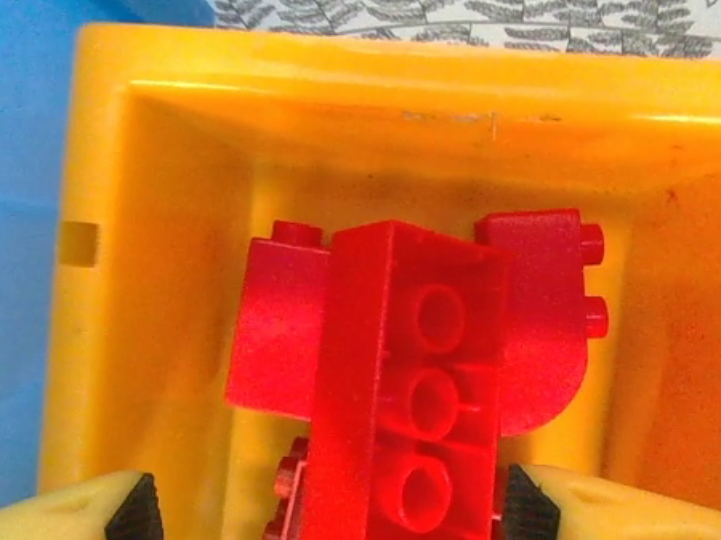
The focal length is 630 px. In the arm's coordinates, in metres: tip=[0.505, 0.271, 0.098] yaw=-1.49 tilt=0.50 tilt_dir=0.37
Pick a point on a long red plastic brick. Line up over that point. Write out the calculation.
Long red plastic brick: at (407, 404)
Where the gripper would land: (347, 459)
Gap right in the picture ~ 0.011 m
Gap up in the picture ~ 0.010 m
Picture right, in the arm's axes = (cos(yaw), sin(yaw)) = (cos(-1.49), sin(-1.49)) = (0.081, -0.997)
Picture up, in the arm's axes = (-sin(yaw), cos(yaw)) = (0.997, 0.081)
Move = gap right * picture right + gap up * picture up = 0.011 * (0.081, -0.997) + 0.010 * (0.997, 0.081) = (0.011, -0.010) m
Goal = tip + move = (0.505, 0.271) + (0.011, -0.010) = (0.516, 0.261) m
Distance to move = sqrt(0.011**2 + (-0.010)**2) = 0.015 m
Lined up to begin with (within 0.02 m)? 0.015 < 0.02, so yes
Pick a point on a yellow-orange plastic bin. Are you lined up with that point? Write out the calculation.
Yellow-orange plastic bin: at (366, 77)
Where the gripper would land: (347, 459)
Gap right in the picture ~ 0.006 m
Gap up in the picture ~ 0.062 m
Picture right, in the arm's axes = (cos(yaw), sin(yaw)) = (cos(-1.49), sin(-1.49)) = (0.081, -0.997)
Picture up, in the arm's axes = (-sin(yaw), cos(yaw)) = (0.997, 0.081)
Move = gap right * picture right + gap up * picture up = 0.006 * (0.081, -0.997) + 0.062 * (0.997, 0.081) = (0.062, -0.001) m
Goal = tip + move = (0.505, 0.271) + (0.062, -0.001) = (0.567, 0.270) m
Distance to move = sqrt(0.062**2 + (-0.001)**2) = 0.062 m
Lined up (within 0.02 m)? 0.062 >= 0.02, so no
